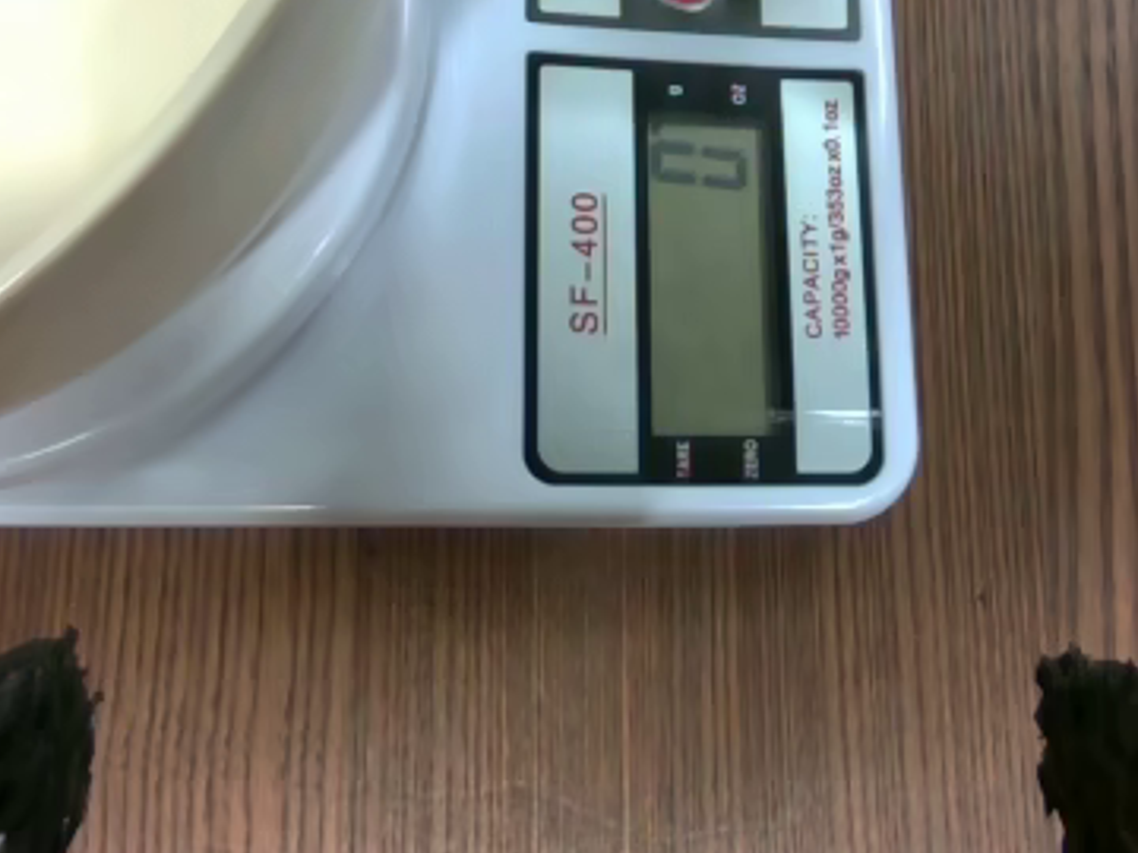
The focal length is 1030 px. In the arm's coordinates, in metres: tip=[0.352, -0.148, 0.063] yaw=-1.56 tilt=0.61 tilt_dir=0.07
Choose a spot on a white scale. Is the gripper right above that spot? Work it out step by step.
White scale: pixel (557, 323)
Where the gripper would land: (600, 615)
Offset right in the picture ≈ -0.007 m
Offset up in the picture ≈ 0.045 m
Picture right, in the arm's axes = (cos(yaw), sin(yaw)) = (cos(-1.56), sin(-1.56)) = (0.011, -1.000)
Picture up, in the arm's axes = (-sin(yaw), cos(yaw)) = (1.000, 0.011)
Move = offset right × picture right + offset up × picture up = -0.007 × (0.011, -1.000) + 0.045 × (1.000, 0.011) = (0.045, 0.007) m
Target = tip + move = (0.352, -0.148) + (0.045, 0.007) = (0.397, -0.141) m
Distance to move = √(0.045² + 0.007²) = 0.046 m
Lined up (within 0.02 m)? 0.046 ≥ 0.02, so no
